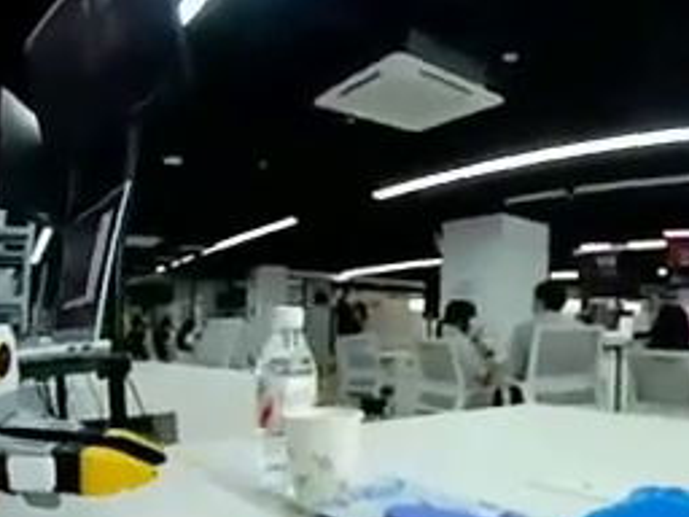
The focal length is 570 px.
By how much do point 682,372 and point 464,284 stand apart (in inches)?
110.68

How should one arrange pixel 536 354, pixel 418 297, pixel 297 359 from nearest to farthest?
pixel 297 359 → pixel 536 354 → pixel 418 297

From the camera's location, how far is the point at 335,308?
5443 millimetres

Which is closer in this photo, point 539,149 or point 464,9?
point 464,9

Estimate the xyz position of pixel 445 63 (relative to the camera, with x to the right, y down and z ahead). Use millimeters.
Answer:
(538, -1206, 3347)

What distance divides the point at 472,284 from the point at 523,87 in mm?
1942

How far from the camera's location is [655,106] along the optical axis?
12.048 ft

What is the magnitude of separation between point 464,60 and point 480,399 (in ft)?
7.001

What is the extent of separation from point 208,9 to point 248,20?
393mm

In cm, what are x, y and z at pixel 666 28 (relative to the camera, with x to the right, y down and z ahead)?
(171.8, -146.6, 281.5)

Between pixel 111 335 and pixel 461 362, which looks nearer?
pixel 111 335

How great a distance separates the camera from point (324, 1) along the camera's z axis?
3094mm

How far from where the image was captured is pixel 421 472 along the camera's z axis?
62.7cm

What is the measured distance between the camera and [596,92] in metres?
3.701

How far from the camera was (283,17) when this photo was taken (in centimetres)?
325.5

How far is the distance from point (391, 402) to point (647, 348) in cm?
230.0

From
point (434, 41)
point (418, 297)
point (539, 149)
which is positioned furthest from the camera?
point (418, 297)

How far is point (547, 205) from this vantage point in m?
5.371

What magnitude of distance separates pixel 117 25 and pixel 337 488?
0.837m

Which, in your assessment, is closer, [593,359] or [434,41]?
[593,359]

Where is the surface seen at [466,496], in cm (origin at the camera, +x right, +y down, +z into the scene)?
(11.4, 23.0, 51.3)

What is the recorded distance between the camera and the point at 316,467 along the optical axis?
0.478m

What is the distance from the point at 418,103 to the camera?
3.759 meters
